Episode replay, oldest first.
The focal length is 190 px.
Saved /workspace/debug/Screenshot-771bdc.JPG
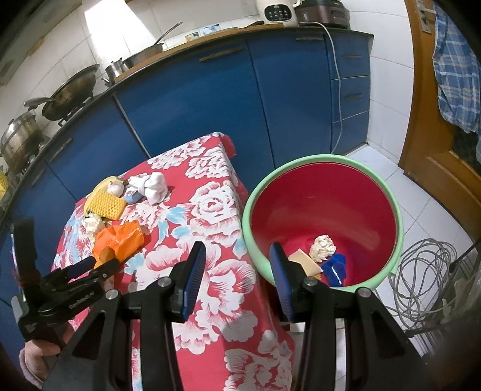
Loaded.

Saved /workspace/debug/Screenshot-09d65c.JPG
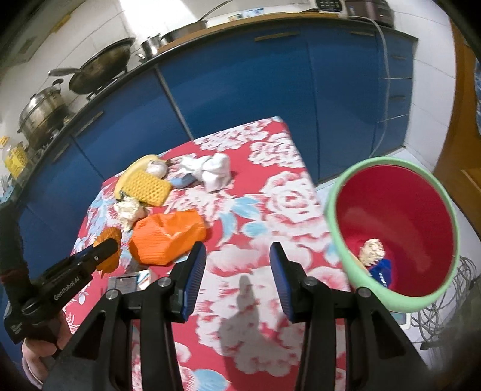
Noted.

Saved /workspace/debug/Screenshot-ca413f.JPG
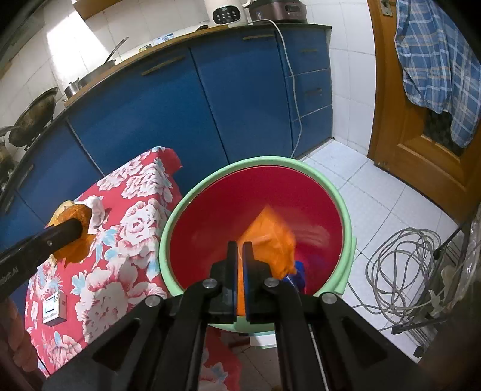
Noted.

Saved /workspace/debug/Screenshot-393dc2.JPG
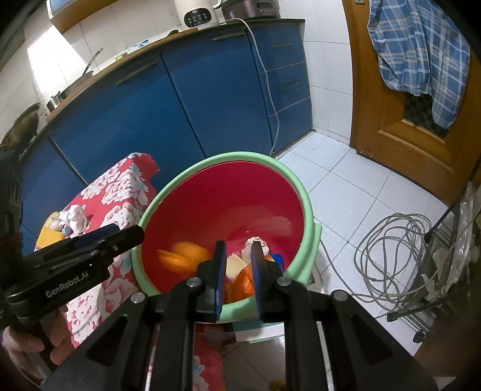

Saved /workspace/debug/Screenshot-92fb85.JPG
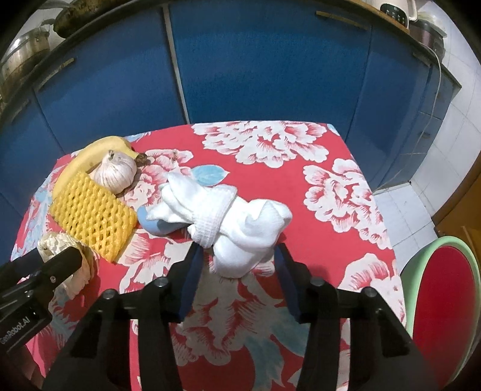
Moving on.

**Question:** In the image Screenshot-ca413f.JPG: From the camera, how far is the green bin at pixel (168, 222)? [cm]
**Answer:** approximately 24.8 cm

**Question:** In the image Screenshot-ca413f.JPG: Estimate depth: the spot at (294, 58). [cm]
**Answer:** approximately 64.5 cm

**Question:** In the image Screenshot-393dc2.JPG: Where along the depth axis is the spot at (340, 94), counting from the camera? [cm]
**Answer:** approximately 81.2 cm

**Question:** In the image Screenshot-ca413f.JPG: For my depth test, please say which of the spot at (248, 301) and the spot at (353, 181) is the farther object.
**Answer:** the spot at (353, 181)

